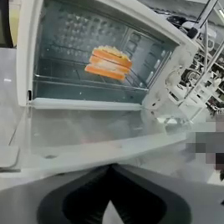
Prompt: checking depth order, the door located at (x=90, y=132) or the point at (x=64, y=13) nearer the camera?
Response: the point at (x=64, y=13)

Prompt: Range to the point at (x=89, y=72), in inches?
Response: 11.7 in

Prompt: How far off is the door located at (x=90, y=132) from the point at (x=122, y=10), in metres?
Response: 0.247 m

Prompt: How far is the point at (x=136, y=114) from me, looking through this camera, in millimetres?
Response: 397 mm

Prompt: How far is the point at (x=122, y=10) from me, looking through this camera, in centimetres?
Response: 17.3 cm

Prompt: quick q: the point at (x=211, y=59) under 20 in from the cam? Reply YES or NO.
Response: NO

